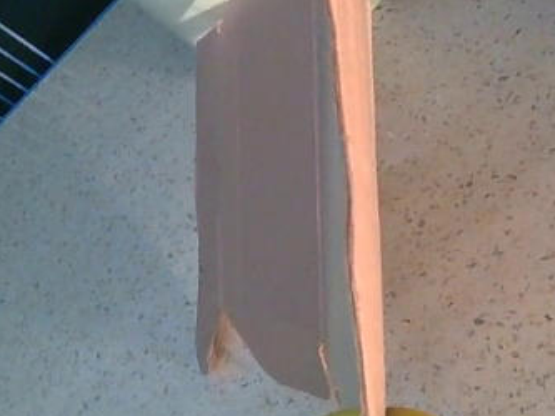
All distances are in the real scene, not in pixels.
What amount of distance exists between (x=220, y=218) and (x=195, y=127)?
0.08m

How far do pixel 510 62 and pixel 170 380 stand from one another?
24.4 cm

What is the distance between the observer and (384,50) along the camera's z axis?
36.7 centimetres

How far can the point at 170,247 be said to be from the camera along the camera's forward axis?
0.41 meters

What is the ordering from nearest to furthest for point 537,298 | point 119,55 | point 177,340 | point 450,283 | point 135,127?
point 537,298
point 450,283
point 177,340
point 135,127
point 119,55

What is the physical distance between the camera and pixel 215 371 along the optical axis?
344mm

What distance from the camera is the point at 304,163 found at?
0.28 meters

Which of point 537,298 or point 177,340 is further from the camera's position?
point 177,340

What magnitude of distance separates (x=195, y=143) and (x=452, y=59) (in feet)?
0.54

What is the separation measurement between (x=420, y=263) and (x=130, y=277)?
7.79 inches

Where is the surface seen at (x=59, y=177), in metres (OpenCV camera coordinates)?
(-0.163, -0.023, 0.517)

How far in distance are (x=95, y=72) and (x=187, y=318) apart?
10.64 inches

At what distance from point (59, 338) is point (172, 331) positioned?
0.10 meters

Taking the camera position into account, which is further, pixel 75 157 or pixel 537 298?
pixel 75 157

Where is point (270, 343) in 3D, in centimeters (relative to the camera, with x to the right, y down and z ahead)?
(-0.2, 6.2, 30.2)

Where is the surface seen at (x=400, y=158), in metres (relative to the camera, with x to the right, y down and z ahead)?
(0.064, -0.025, 0.328)

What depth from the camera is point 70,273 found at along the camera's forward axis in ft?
1.50

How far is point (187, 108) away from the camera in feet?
1.50

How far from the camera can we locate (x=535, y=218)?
27.0 centimetres

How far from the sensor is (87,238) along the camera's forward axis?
46.1 cm

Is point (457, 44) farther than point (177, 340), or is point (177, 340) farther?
point (177, 340)

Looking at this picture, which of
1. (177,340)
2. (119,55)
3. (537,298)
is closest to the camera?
(537,298)

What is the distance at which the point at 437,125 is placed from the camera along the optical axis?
323mm
